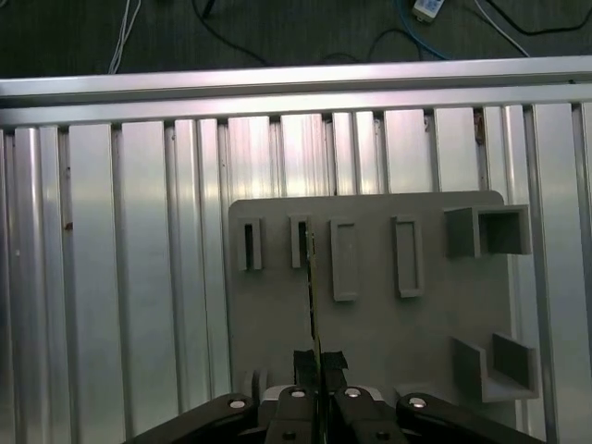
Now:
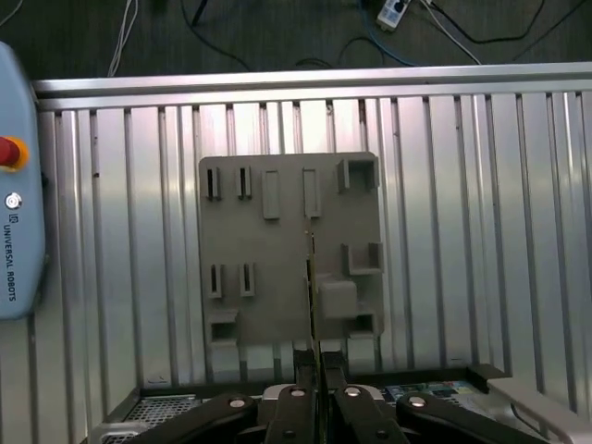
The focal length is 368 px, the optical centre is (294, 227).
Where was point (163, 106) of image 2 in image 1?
[172, 120]
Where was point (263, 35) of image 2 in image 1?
[283, 28]
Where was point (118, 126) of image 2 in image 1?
[103, 151]
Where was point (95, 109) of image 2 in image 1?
[67, 125]
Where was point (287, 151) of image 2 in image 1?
[364, 187]
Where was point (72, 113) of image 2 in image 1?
[31, 131]
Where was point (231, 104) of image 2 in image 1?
[278, 115]
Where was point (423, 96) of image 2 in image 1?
[571, 102]
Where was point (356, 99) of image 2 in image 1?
[470, 107]
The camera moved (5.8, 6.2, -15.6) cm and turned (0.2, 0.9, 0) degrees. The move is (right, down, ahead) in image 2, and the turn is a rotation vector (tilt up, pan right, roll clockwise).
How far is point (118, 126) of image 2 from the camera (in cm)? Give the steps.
In image 1: (103, 151)
Lens distortion: small
Corrected for the turn = (103, 151) rotated by (-0.2, -0.9, 0) degrees = (96, 152)
Shift in y = 152 - 126 = 26 px
Pixels from centre = 152 - 227 = -75 px
Depth = (focal length · move down - pixels from centre · move ahead) / shift = (368 · 6.2 - (-75) · (-15.6)) / 26 = (2281.6 - 1170) / 26 = 1111.6 / 26 = 42.8 cm
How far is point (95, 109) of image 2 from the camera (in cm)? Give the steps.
In image 1: (67, 125)
Lens distortion: small
Corrected for the turn = (67, 125) rotated by (-0.2, -0.9, 0) degrees = (59, 125)
Shift in x = 59 - 95 = -36 px
Pixels from centre = 59 - 294 = -235 px
Depth = (focal length · move right - pixels from centre · move ahead) / shift = (368 · 5.8 - (-235) · (-15.6)) / (-36) = (2134.4 - 3666) / (-36) = -1531.6 / (-36) = 42.5 cm
